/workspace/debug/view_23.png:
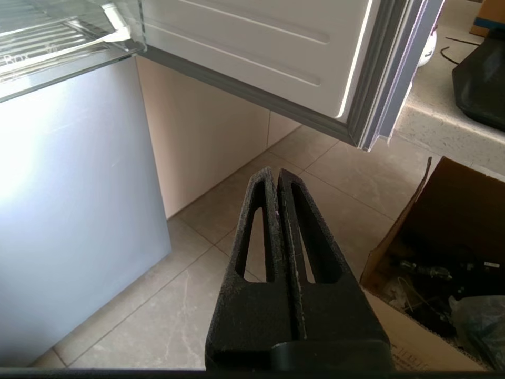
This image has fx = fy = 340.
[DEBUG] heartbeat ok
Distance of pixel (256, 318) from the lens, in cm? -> 7.2
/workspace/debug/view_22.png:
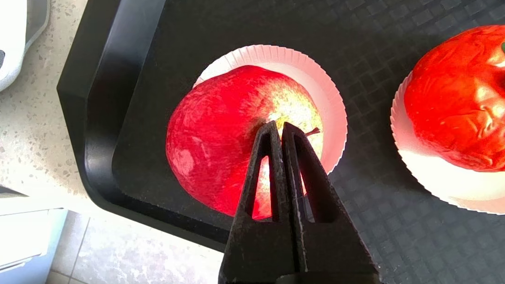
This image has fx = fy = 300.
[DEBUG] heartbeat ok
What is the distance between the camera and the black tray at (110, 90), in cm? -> 22.0
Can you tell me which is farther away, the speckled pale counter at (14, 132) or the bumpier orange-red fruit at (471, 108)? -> speckled pale counter
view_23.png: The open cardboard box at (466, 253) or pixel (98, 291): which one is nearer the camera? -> pixel (98, 291)
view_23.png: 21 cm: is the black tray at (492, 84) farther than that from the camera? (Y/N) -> Y
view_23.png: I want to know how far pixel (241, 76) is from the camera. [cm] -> 49.2
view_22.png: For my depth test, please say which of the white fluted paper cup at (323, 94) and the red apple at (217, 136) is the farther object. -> white fluted paper cup
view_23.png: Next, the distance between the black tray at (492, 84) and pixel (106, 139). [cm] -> 76.3
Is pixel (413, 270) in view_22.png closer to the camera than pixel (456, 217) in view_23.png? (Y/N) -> Y
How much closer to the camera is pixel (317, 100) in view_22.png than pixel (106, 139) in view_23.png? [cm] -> 59.1
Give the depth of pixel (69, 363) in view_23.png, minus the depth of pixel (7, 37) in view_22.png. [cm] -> 77.4
